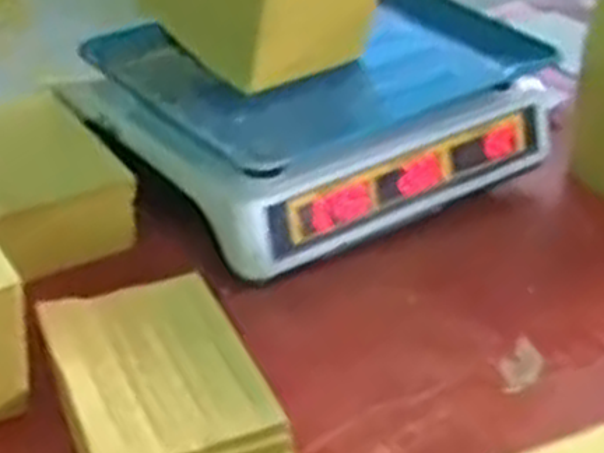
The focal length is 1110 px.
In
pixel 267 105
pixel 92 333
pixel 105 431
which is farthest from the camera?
pixel 267 105

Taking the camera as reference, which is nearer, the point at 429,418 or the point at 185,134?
the point at 429,418

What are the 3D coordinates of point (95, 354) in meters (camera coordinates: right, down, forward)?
(-0.130, 0.081, 0.693)

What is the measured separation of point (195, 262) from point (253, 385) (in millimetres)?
145

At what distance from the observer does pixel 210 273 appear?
0.784 m

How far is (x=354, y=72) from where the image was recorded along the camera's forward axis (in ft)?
2.816

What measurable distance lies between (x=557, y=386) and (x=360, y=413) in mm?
137

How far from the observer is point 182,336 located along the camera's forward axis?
71.6 cm

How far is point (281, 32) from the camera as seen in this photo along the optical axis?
80.8cm

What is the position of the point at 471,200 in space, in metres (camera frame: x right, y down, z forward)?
(0.134, -0.020, 0.882)

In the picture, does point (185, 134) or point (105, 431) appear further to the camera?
point (185, 134)

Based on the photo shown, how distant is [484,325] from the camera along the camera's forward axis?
0.769 meters

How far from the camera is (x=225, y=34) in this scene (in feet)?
2.703

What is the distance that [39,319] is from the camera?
0.710 metres

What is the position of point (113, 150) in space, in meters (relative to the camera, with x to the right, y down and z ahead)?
(-0.145, -0.059, 0.850)

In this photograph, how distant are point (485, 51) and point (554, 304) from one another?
0.771 feet

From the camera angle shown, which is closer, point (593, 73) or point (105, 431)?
point (105, 431)

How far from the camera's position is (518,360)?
2.434ft

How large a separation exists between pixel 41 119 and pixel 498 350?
395mm

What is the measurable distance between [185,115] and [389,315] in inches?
7.94

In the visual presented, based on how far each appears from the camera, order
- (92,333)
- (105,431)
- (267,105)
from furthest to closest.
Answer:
1. (267,105)
2. (92,333)
3. (105,431)

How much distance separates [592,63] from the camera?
858mm
